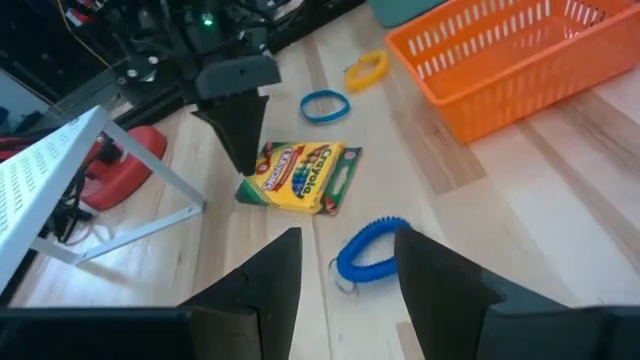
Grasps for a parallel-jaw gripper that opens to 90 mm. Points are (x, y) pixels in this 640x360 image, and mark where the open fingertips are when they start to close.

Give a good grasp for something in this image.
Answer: [[322, 261], [422, 265]]

